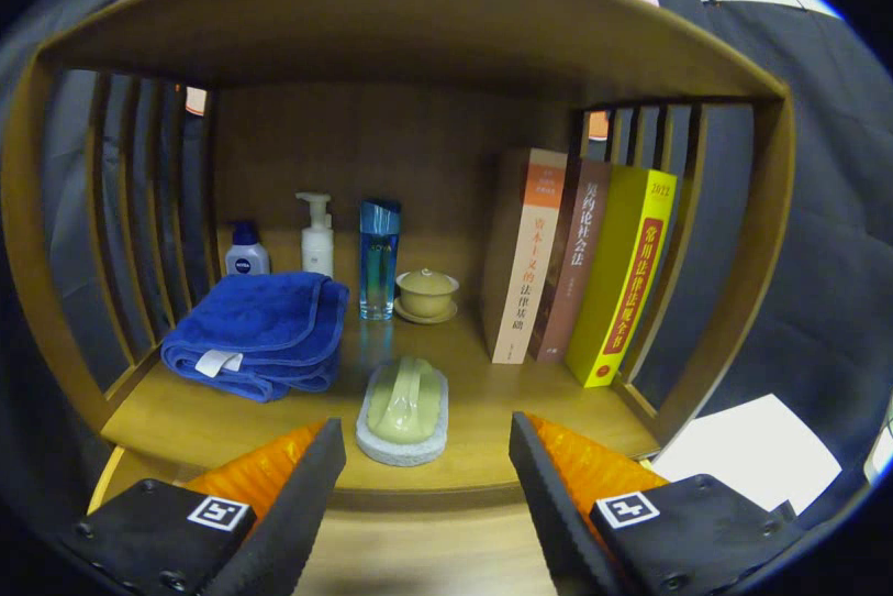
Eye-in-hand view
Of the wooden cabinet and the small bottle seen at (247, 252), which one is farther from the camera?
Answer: The small bottle.
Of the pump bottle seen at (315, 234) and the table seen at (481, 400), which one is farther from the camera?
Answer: The pump bottle.
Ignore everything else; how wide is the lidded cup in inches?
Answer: 3.1 inches.
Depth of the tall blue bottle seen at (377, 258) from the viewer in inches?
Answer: 18.5 inches.
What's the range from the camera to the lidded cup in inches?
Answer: 18.3 inches.
